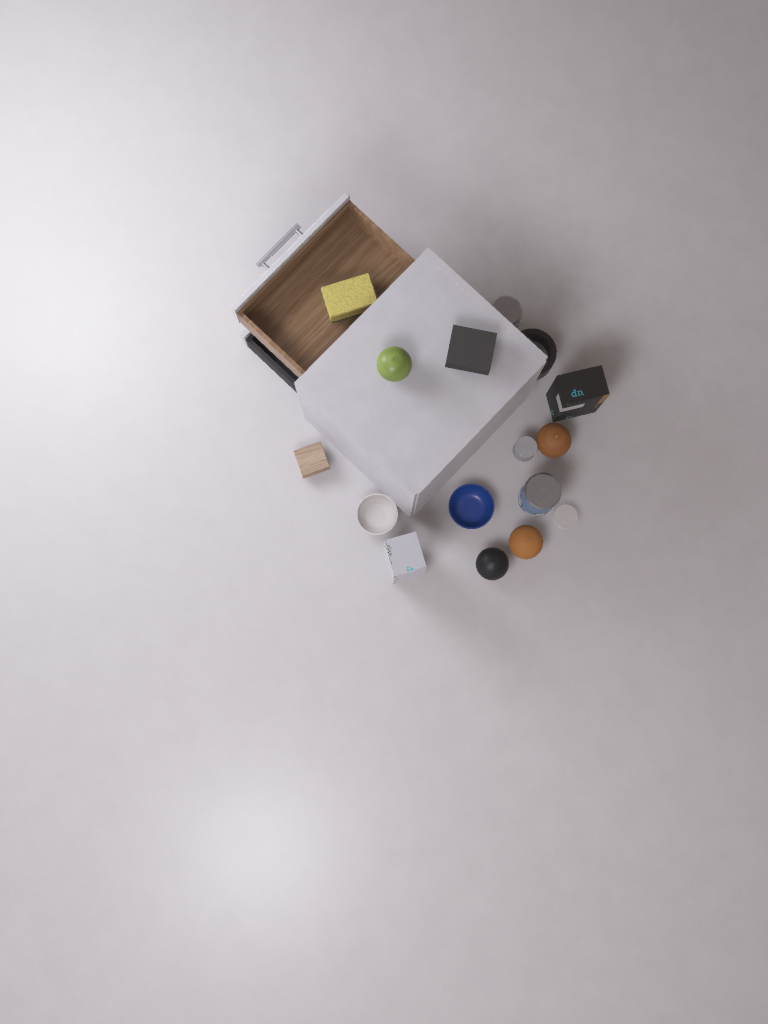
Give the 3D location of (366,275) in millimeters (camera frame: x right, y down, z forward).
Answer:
(-33, -445, 2257)

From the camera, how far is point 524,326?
8.222 feet

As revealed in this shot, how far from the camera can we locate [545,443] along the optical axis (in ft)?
7.916

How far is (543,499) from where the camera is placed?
7.697ft

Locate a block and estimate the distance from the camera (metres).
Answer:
(312, 460), 2.430 metres

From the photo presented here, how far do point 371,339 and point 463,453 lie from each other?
0.276 metres

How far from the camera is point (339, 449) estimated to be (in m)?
2.445

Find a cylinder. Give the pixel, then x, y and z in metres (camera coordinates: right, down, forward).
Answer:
(524, 448), at (0.284, -0.128, 2.422)

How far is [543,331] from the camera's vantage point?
2455mm

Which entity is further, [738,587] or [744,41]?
[744,41]

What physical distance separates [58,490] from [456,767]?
0.983 m

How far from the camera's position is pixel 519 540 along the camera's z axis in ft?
7.823

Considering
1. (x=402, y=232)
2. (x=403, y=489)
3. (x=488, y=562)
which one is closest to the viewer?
(x=403, y=489)

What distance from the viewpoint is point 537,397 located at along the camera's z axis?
2.486 meters

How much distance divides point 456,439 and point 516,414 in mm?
357

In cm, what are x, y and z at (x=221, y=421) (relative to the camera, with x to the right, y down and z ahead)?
(-33.6, -18.7, 247.7)

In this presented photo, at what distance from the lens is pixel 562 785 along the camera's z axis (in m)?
2.381

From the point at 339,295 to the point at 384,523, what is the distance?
0.479 meters

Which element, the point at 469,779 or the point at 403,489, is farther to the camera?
the point at 469,779
